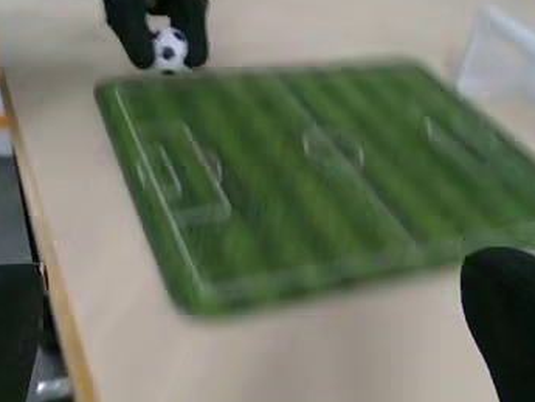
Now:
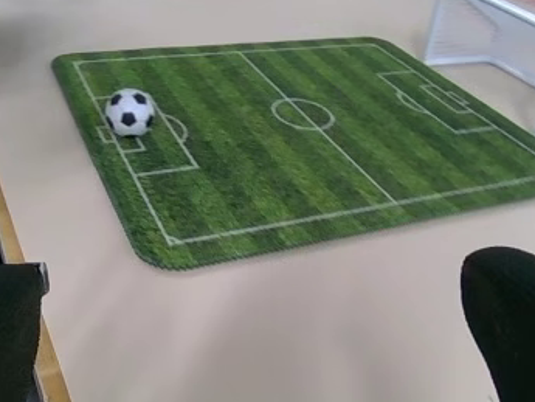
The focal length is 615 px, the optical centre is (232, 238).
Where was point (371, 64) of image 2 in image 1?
[404, 93]
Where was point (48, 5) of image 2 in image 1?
[90, 19]
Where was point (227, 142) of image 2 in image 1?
[259, 179]
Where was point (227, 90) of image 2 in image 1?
[261, 120]
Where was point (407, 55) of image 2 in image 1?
[440, 79]
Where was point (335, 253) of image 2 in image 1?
[357, 304]
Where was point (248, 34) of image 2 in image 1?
[284, 55]
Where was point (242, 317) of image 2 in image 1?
[268, 369]
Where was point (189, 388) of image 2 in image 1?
out of view
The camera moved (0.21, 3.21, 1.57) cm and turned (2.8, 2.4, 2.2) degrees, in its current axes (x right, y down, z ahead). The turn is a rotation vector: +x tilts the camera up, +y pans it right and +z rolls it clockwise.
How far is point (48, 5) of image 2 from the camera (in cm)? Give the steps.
In image 1: (90, 19)
Lens distortion: small
Corrected for the turn = (90, 19) rotated by (-2.8, -2.4, -2.2) degrees = (57, 56)
Shift in y = 56 − 5 = 51 px
Pixels from centre = 56 − 238 = -182 px
Depth = (focal length × move down − pixels from centre × move ahead) ÷ shift = (615 × 3.21 − (-182) × 1.57) ÷ 51 = (1974.15 − (-285.74)) ÷ 51 = 2259.89 ÷ 51 = 44.3 cm
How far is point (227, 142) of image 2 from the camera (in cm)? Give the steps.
In image 1: (259, 179)
Lens distortion: small
Corrected for the turn = (259, 179) rotated by (-2.8, -2.4, -2.2) degrees = (231, 209)
Shift in y = 209 − 142 = 67 px
Pixels from centre = 209 − 238 = -29 px
Depth = (focal length × move down − pixels from centre × move ahead) ÷ shift = (615 × 3.21 − (-29) × 1.57) ÷ 67 = (1974.15 − (-45.53)) ÷ 67 = 2019.68 ÷ 67 = 30.1 cm
